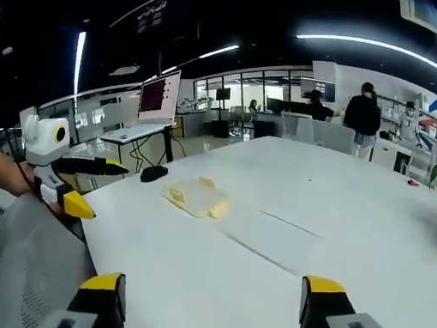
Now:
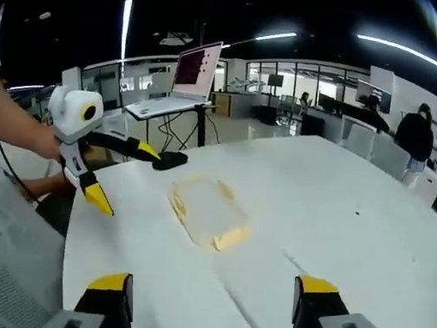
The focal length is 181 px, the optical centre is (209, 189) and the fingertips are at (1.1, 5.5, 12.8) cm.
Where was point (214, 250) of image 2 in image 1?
[211, 218]
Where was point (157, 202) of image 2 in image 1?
[155, 201]
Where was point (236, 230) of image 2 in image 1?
[223, 203]
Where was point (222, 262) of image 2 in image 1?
[219, 223]
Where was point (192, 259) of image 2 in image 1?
[198, 226]
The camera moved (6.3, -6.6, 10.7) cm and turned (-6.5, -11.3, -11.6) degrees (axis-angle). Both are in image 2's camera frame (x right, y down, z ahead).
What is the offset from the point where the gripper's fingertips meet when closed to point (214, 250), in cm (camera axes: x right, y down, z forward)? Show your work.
In image 1: (211, 218)
Lens distortion: small
Corrected for the turn = (211, 218) rotated by (6.5, 11.3, 11.6) degrees = (243, 201)
Parallax in y = 201 - 250 = -49 px
Pixels from centre = 201 - 189 = 12 px
Depth = (focal length * move down - pixels from centre * move ahead) / parallax = (181 * (-6.6) - 12 * 10.7) / (-49) = (-1194.6 - 128.4) / (-49) = -1323 / (-49) = 27.0 cm
Right of the camera: about 0.7 cm
Down from the camera: about 9.4 cm
Offset = (right, down, depth) - fingertips = (0.7, 9.4, 27.0) - (1.1, 5.5, 12.8) = (-0.4, 3.9, 14.2) cm
Would the fingertips close on that exact spot? no
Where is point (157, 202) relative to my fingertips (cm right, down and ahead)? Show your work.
In image 1: (155, 201)
Lens distortion: small
Corrected for the turn = (155, 201) rotated by (6.5, 11.3, 11.6) degrees = (193, 173)
Parallax in x = 193 - 157 = 36 px
Pixels from centre = 193 - 209 = -16 px
Depth = (focal length * move right - pixels from centre * move ahead) / parallax = (181 * 6.3 - (-16) * 10.7) / 36 = (1140.3 - (-171.2)) / 36 = 1311.5 / 36 = 36.4 cm
Right of the camera: about -10.9 cm
Down from the camera: about 2.7 cm
Offset = (right, down, depth) - fingertips = (-10.9, 2.7, 36.4) - (1.1, 5.5, 12.8) = (-12.0, -2.8, 23.6) cm
Would the fingertips close on that exact spot? no
